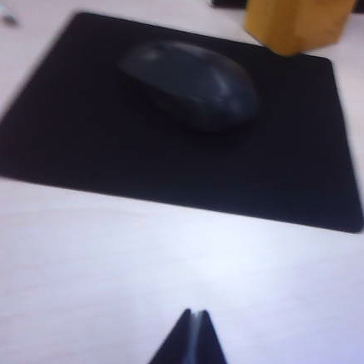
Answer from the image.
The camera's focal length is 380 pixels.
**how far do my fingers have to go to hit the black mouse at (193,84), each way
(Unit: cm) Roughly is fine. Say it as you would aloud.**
Left by two centimetres, up by one centimetre, forward by sixteen centimetres.

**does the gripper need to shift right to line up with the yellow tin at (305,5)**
Yes.

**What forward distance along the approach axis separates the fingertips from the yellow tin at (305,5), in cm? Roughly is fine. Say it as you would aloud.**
Twenty-six centimetres.

